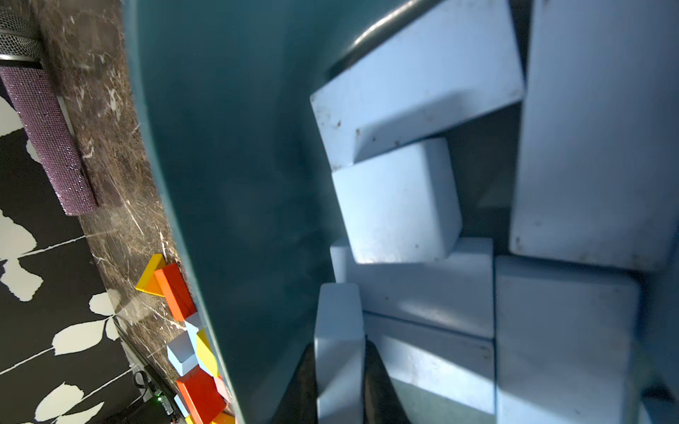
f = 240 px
How far does the spot at x=88, y=82 sit from the spot at x=316, y=288? (in centimeters)
Answer:
34.0 cm
Looking from the camera, how much further away is the spot at x=152, y=342 than the spot at x=88, y=82? (in centimeters)
Answer:
19.0 cm
closer to camera: the spot at x=316, y=288 or the spot at x=210, y=236?
Answer:
the spot at x=210, y=236
What depth would a depth sensor at the camera report for the spot at x=198, y=192? (in centimeters)
Answer:
7.2 cm
What's the depth of the spot at x=587, y=86 in this frame? (in centimeters)
Answer:
5.1 cm
How far into the scene is the spot at x=201, y=389, counting from the camera? (in centimeters)
Answer:
29.2 cm
